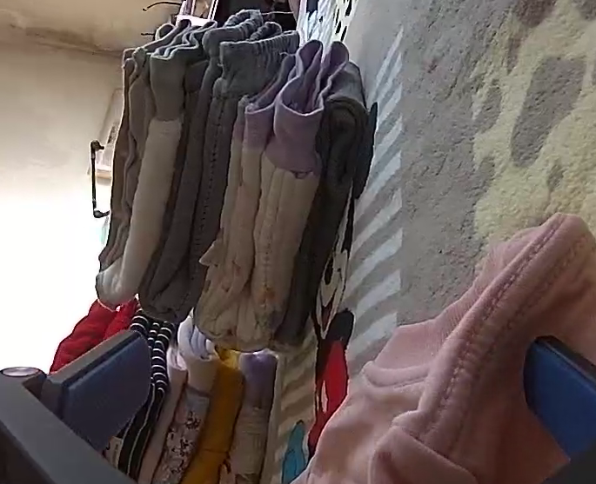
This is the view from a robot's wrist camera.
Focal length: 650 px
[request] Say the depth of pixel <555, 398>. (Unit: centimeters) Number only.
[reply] 11.2
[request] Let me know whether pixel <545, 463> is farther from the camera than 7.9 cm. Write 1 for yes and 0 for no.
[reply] 1
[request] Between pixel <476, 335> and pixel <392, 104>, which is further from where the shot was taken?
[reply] pixel <392, 104>
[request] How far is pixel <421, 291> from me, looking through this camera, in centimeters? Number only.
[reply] 28.5
